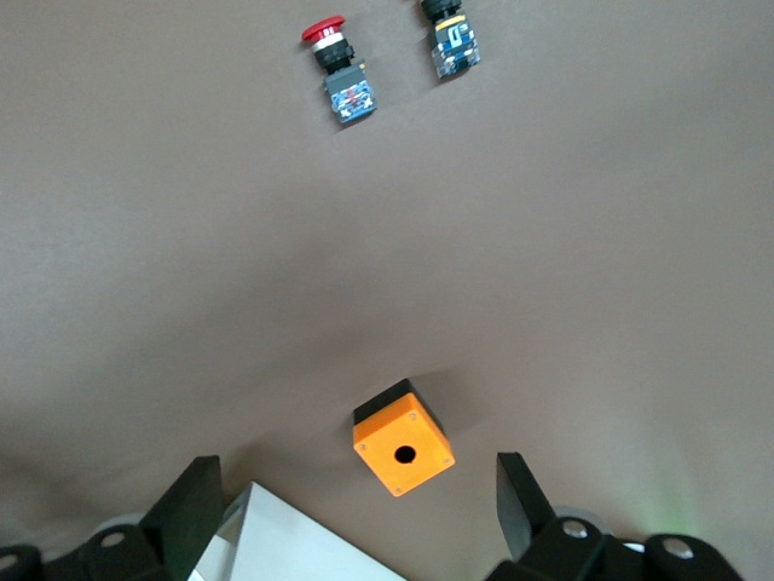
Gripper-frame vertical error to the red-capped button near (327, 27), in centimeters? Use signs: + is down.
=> -24.2
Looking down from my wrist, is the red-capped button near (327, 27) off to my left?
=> Yes.
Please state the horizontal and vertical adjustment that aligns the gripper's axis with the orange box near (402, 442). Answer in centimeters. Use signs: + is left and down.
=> (-2.5, 11.8)
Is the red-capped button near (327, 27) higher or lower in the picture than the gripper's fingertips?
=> Higher.
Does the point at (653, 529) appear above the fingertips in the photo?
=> No.
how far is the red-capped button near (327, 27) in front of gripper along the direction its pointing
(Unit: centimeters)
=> 23.0
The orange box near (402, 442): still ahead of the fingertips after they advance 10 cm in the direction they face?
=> Yes.
